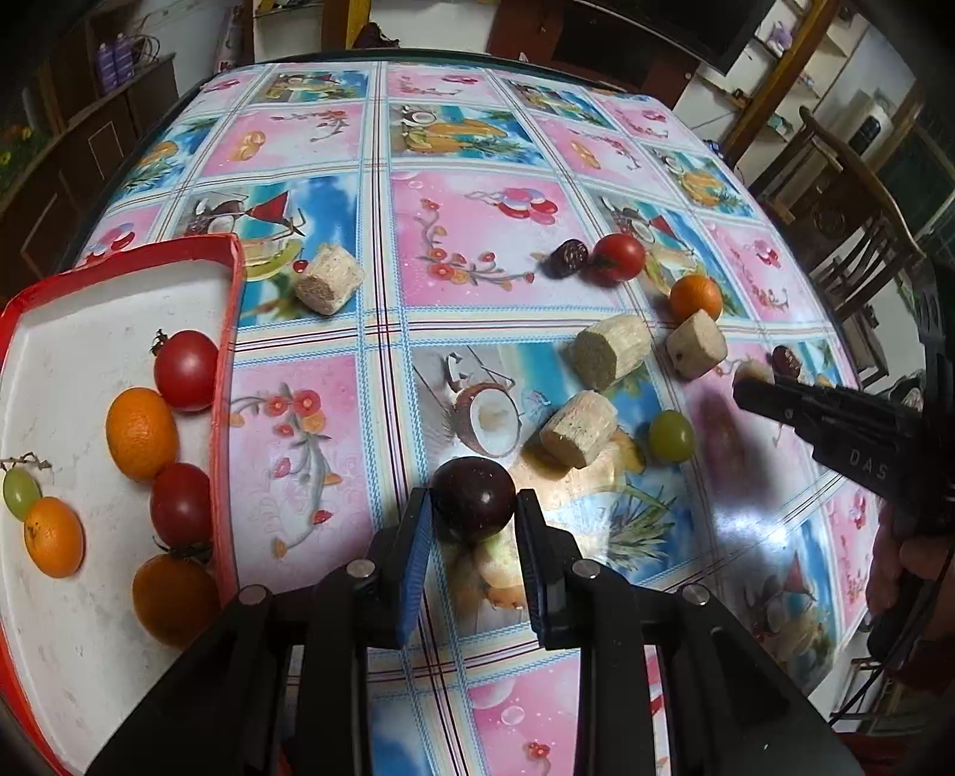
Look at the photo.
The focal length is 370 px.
| breadth of the dark purple round fruit | 2.6 cm. |
| measured distance the red-rimmed white tray near (230, 333) to the dark purple round fruit near (474, 498) | 10.9 cm. |
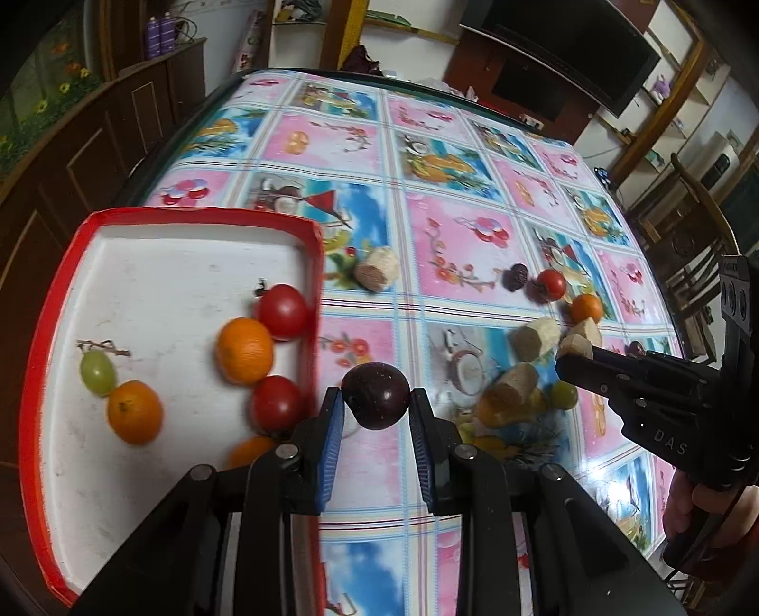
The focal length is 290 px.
| breadth of the dark plum | 2.6 cm. |
| measured distance the dark plum near (376, 396) to the red tray near (316, 266) | 10.3 cm. |
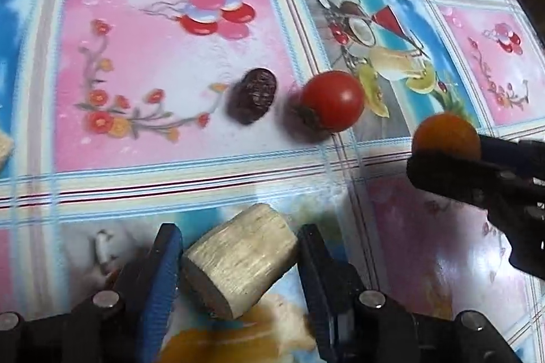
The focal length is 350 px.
| measured distance the dark wrinkled fruit near (253, 95) to the small orange near (448, 135) | 9.1 cm. |
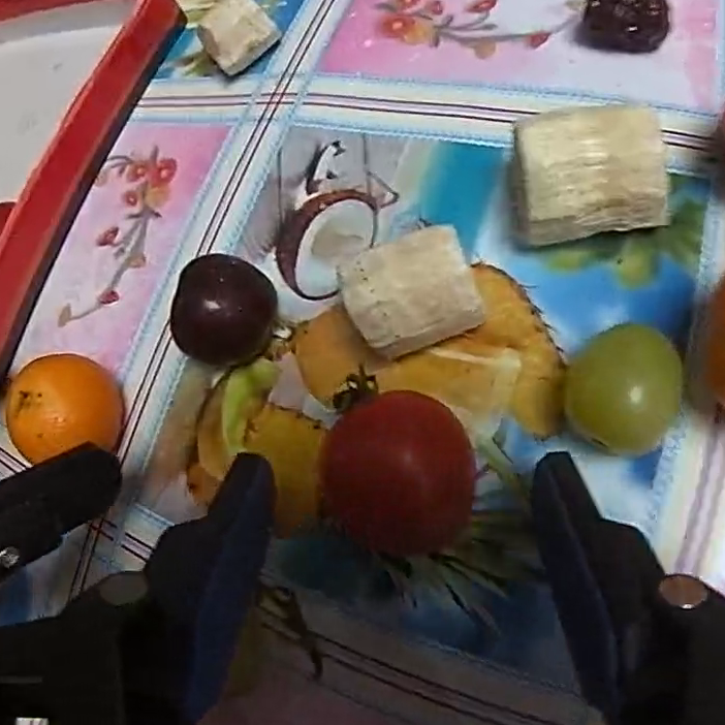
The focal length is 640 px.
| measured distance the dark plum near (223, 308) to the green grape near (624, 387) | 9.1 cm. |
